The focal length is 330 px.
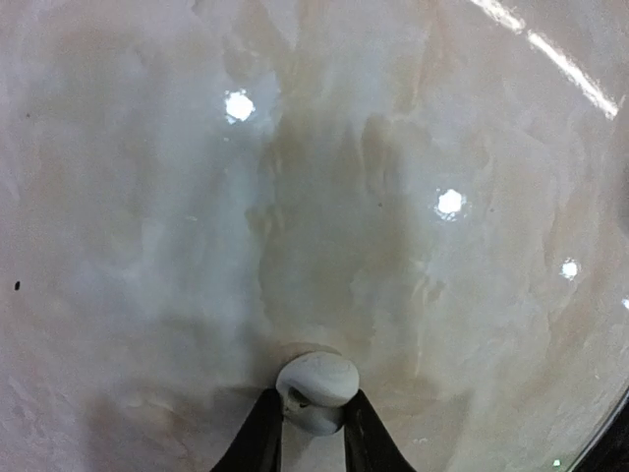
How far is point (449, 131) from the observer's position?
81 millimetres

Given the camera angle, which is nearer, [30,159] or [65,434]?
[30,159]

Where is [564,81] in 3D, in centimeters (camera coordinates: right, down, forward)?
(8.2, -4.9, 8.0)

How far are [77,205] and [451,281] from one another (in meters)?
0.108

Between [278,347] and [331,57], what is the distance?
7.8cm

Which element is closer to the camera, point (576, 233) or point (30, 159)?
point (30, 159)

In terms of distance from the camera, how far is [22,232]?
76mm

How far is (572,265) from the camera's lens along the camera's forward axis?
0.312ft

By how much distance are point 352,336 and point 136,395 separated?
0.073 m

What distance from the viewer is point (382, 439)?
65mm

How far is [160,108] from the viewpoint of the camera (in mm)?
73

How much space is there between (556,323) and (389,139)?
95 millimetres

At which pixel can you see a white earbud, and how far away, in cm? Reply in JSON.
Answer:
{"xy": [319, 386], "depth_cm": 8.5}

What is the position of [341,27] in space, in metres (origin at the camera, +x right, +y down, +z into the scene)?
(0.007, -0.051, 0.073)

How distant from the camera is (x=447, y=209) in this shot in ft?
0.281

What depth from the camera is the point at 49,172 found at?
73 millimetres

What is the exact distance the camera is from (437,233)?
0.087 m
